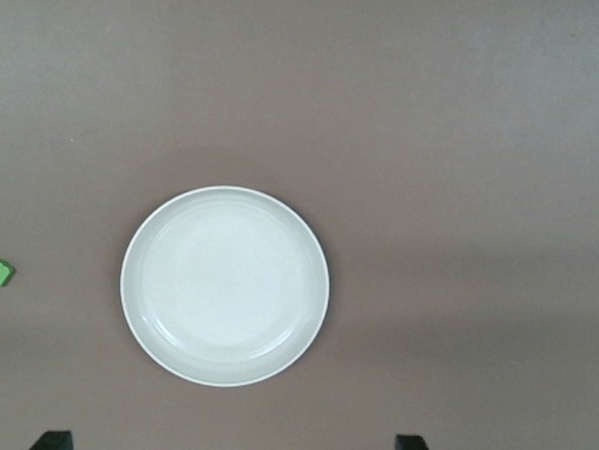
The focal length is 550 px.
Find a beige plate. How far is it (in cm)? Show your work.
Location: (225, 286)
Edge pixels: (152, 213), (297, 359)
Size in pixels = sqrt((297 - 152)^2 + (359 - 213)^2) = 206 px
Physical size: about 19.8 cm
Distance from the camera = focal length * physical size / size in pixels = 550 * 19.8 / 206 = 52.9 cm
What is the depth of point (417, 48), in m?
0.506
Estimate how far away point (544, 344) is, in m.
0.566
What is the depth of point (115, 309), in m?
0.548
